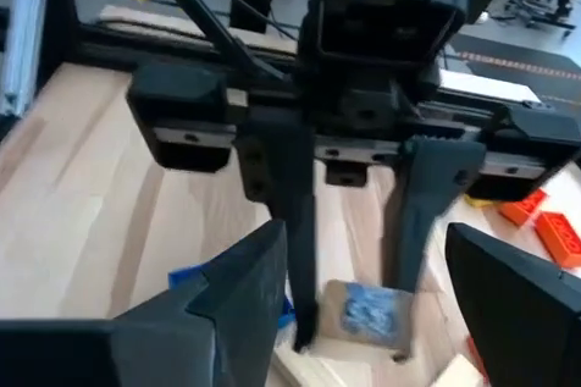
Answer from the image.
Input: Horizontal alignment with the orange block located at 562,241 requires moving which way, left or right?
Output: Right
